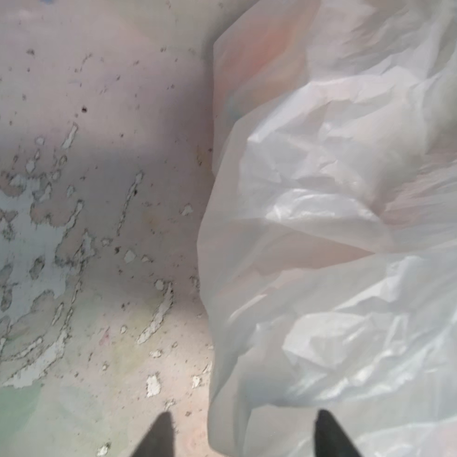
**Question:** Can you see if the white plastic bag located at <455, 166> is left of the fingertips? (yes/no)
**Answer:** no

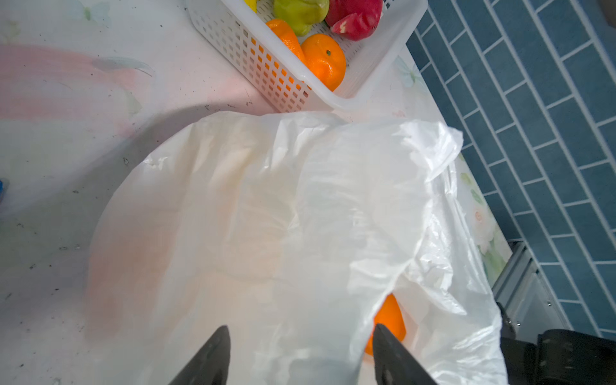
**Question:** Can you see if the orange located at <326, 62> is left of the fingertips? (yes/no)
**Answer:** no

